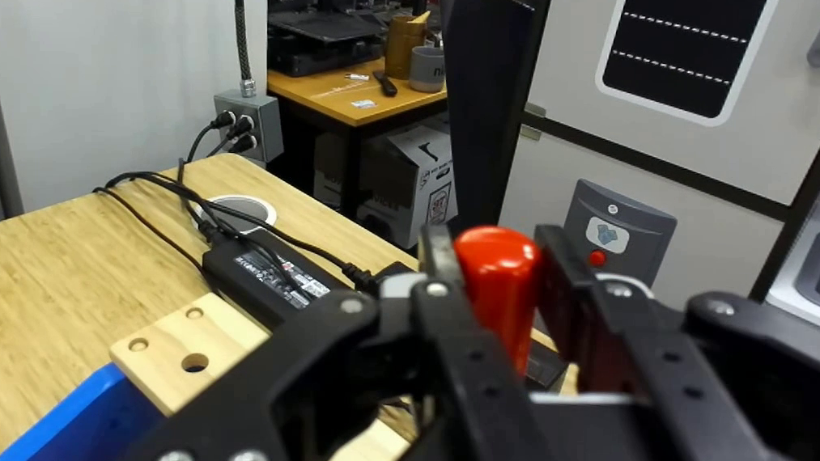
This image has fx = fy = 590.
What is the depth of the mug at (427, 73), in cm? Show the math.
Real size ≈ 10.2 cm
Edges: (427, 46), (427, 91)
Size in pixels = 91 − 46 = 45 px
Distance from the camera = focal length × real size / size in pixels = 590 × 10.2 / 45 = 133.7 cm
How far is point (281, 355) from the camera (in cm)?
10.4
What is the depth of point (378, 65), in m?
1.498
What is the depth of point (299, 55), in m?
1.348
